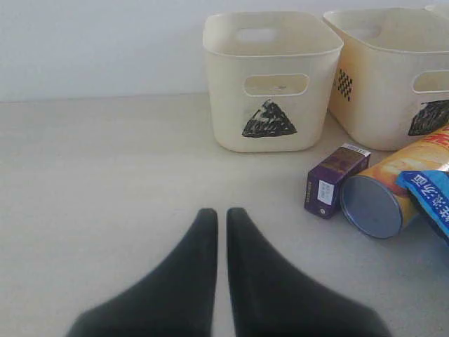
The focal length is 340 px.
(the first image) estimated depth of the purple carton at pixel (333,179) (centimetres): 36
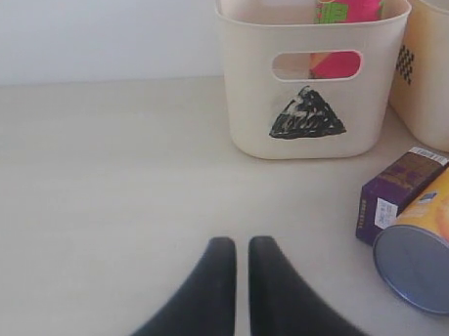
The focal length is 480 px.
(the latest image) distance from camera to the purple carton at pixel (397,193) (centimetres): 36
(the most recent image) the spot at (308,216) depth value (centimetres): 42
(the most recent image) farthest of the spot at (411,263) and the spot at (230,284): spot at (411,263)
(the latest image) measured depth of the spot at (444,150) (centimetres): 49
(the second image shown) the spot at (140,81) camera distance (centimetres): 68
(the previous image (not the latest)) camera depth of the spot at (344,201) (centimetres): 37
